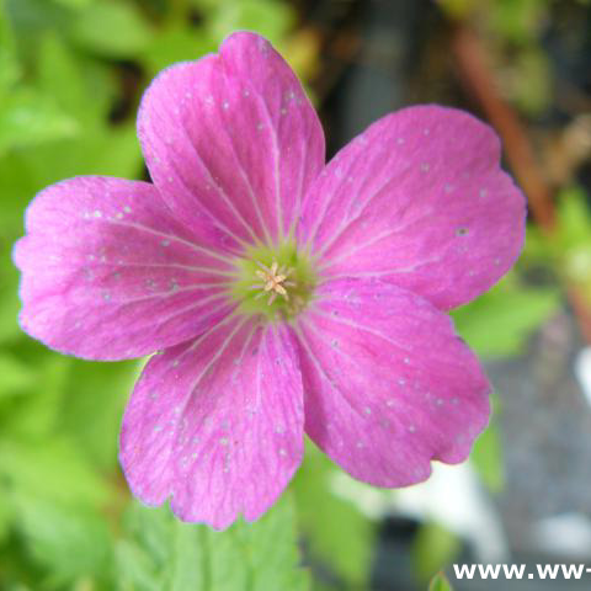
Estimate depth: the geranium flower at 276,283.
Approximately 8.3 cm.
distance from the green flower center at 273,281 to the flower petal at 418,207?
Estimated: 1.3 cm.
How far away from the viewer does the green flower center at 273,281 sit?
It's roughly 8.3 cm from the lens.
I'd like to know which is nearer the camera: the flower petal at 418,207 or the point at 42,484.
The flower petal at 418,207 is in front.
Find the distance between the geranium flower at 276,283 and the point at 42,484.
Around 4.0 cm.
Along the viewing direction, how far away is the point at 174,237?
8.0 cm, roughly.
Checking: how far is the point at 139,450 from the point at 222,241?
1.6 cm
